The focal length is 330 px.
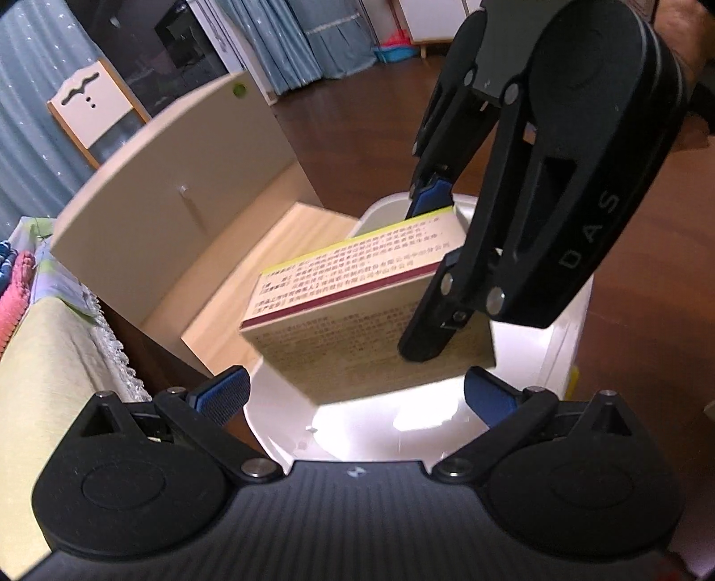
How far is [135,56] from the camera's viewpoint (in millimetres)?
1713

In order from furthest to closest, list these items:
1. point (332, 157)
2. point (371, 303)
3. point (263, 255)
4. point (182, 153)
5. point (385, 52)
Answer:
point (385, 52), point (332, 157), point (263, 255), point (182, 153), point (371, 303)

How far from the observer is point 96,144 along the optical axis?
1114 mm

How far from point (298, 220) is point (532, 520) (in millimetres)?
551

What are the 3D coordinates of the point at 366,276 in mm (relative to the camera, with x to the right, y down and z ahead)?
(3, -5, 110)

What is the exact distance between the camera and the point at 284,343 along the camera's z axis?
0.12m

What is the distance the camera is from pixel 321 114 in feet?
4.69

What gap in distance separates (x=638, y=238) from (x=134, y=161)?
92.2cm

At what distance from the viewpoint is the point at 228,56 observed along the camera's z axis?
1603mm

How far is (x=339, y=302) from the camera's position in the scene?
107 mm

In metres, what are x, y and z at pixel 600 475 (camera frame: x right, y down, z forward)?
(0.047, 0.036, 0.044)

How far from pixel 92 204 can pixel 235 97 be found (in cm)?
25.6

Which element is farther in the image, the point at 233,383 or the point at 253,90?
the point at 253,90

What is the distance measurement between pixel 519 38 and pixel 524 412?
96mm

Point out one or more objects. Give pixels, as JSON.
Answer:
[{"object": "white bin", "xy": [568, 331]}]

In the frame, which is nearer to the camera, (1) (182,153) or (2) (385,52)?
(1) (182,153)

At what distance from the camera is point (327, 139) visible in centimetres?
121.3

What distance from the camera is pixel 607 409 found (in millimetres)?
70
